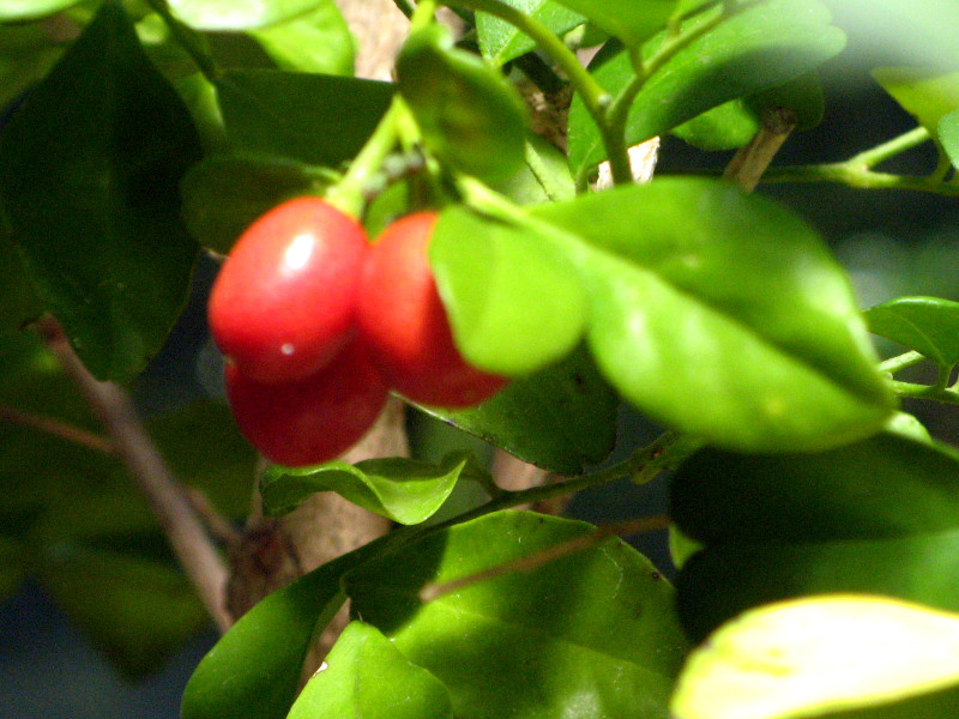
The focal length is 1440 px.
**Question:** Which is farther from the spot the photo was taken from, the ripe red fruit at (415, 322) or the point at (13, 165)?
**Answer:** point at (13, 165)

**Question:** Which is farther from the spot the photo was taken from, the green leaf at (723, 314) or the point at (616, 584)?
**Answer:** point at (616, 584)

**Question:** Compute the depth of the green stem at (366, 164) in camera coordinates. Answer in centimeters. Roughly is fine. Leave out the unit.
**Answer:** 10

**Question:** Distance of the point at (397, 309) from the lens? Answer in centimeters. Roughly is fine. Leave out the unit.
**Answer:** 9

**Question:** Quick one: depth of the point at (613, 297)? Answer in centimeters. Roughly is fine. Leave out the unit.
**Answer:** 9

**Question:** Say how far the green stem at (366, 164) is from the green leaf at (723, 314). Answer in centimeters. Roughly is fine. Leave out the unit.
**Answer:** 3

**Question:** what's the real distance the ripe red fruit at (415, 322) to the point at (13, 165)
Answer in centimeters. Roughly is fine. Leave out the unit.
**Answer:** 6

